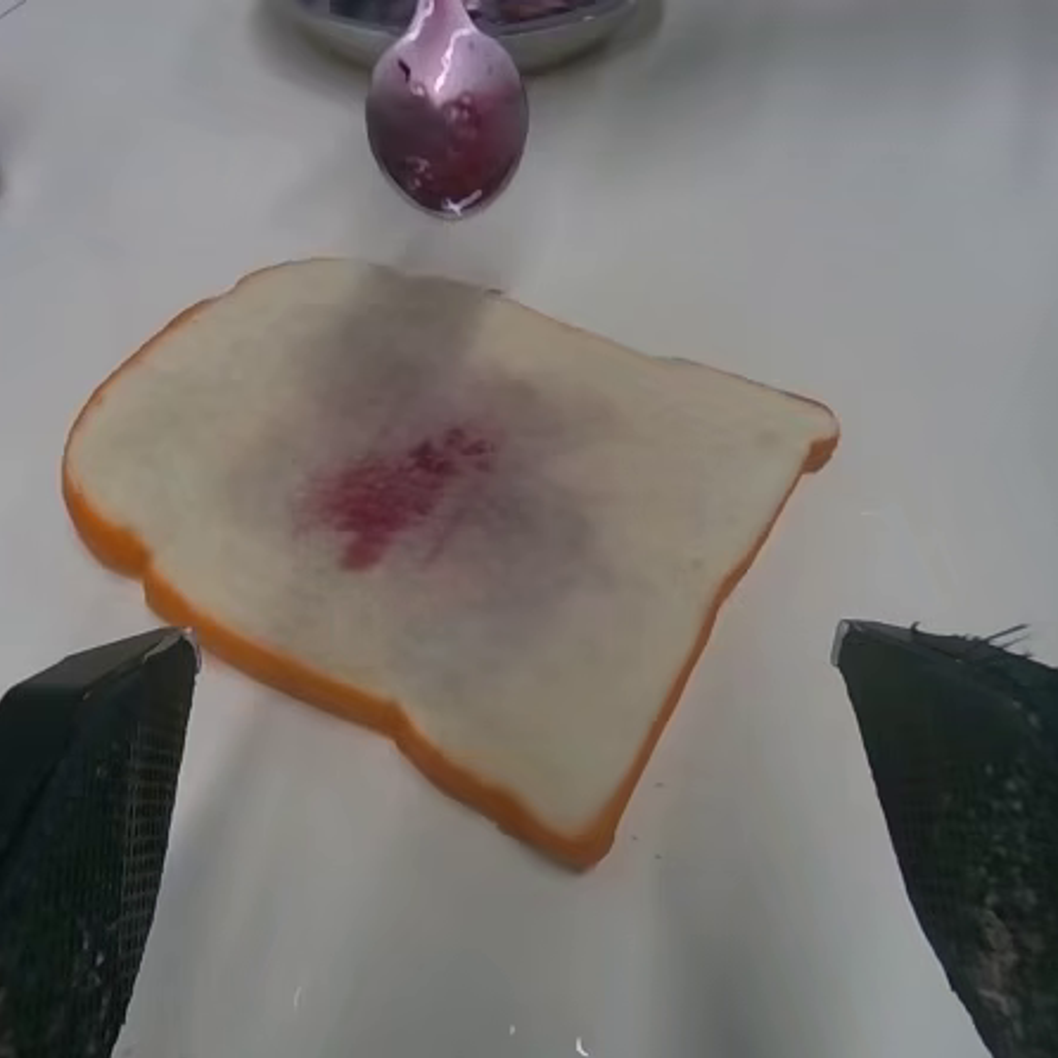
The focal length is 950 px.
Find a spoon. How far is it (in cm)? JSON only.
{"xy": [447, 105], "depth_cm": 15.1}
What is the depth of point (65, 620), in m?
0.18
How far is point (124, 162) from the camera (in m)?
0.27
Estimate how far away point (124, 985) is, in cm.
7.8
